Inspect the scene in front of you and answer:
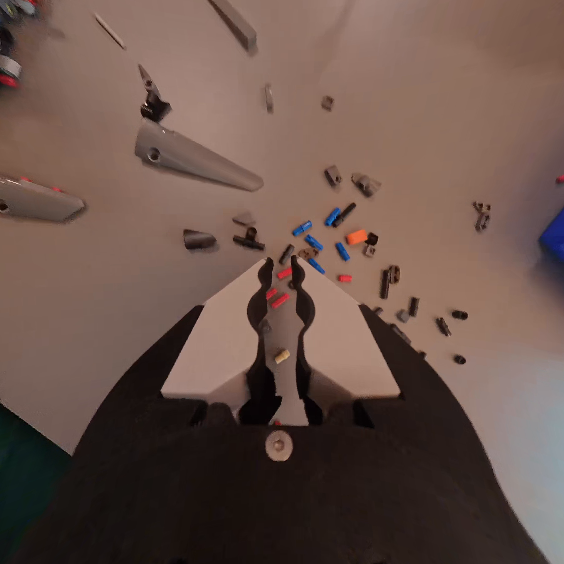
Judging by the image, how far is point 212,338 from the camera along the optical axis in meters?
0.08

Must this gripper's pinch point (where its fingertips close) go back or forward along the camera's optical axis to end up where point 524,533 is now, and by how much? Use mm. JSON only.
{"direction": "back", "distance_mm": 110}

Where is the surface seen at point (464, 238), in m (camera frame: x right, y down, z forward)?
(0.153, -0.036, 0.199)

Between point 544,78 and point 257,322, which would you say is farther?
point 544,78

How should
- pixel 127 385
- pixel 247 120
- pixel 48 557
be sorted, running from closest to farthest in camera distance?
pixel 48 557, pixel 127 385, pixel 247 120

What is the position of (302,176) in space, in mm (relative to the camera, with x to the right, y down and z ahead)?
(16, -81, 183)

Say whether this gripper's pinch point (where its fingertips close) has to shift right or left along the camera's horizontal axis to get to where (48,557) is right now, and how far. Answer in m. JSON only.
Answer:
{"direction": "left", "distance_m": 0.038}

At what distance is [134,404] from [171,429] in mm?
13

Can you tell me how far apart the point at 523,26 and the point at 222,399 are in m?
0.35

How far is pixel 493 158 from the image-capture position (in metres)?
0.20

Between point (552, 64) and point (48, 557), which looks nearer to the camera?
point (48, 557)

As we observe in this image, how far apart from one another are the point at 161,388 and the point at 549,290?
308 millimetres

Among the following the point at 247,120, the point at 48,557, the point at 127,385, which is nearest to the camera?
the point at 48,557

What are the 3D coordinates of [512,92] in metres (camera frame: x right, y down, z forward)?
(0.191, -0.157, 0.196)

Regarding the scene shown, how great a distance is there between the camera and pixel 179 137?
16.1 cm

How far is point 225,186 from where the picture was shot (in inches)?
6.98

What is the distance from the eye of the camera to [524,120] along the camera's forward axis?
0.20 m

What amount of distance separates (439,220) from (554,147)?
0.12m

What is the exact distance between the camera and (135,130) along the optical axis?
0.553 ft

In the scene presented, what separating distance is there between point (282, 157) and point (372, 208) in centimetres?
8.2

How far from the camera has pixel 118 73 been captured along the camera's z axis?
0.542ft

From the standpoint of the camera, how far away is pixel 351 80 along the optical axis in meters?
0.18

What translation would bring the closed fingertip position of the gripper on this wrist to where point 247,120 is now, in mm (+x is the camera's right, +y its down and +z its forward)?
(-26, -106, 24)

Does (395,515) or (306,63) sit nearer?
(395,515)

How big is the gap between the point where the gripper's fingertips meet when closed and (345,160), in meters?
0.10

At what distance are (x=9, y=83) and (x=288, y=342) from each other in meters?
0.26

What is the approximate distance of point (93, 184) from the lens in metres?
0.17
